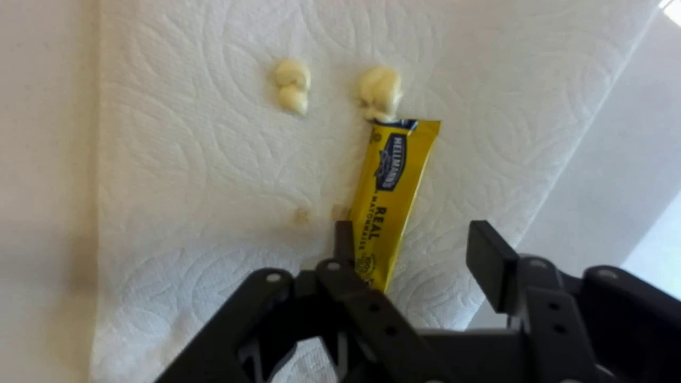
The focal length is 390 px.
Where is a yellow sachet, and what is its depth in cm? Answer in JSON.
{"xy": [392, 204], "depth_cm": 15.3}
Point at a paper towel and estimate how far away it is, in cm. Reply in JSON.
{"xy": [213, 175], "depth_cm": 14.4}
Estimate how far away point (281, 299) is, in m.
0.11
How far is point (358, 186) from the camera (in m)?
0.15
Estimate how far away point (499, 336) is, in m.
0.09
